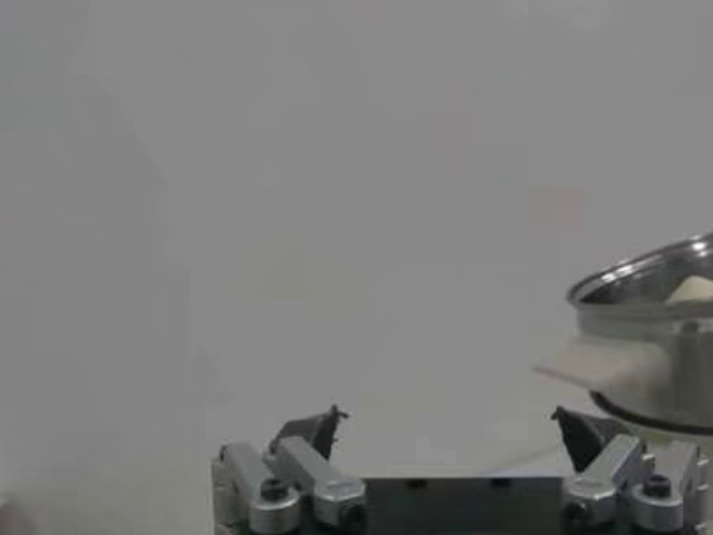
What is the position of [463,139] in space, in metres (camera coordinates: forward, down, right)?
(0.672, -0.149, 0.126)

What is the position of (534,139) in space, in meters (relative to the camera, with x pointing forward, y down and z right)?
(0.670, -0.151, 0.211)

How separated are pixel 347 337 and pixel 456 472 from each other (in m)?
0.22

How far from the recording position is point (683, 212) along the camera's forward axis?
2.216ft

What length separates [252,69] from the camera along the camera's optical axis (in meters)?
0.67

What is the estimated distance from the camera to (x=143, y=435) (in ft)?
2.35

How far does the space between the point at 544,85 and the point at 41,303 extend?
0.64 meters

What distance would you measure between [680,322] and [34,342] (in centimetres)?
68.8

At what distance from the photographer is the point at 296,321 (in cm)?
69.5

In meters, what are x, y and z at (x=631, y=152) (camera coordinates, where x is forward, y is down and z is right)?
(0.670, -0.139, 0.331)

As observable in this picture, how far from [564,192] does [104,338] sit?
56.8 centimetres

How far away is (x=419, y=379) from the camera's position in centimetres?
69.8

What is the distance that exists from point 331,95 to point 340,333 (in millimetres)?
274

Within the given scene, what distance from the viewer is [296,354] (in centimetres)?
69.9

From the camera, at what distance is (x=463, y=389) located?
0.70 m

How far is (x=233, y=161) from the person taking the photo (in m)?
0.68

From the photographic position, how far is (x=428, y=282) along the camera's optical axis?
0.69 m

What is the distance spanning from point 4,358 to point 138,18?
0.41 m
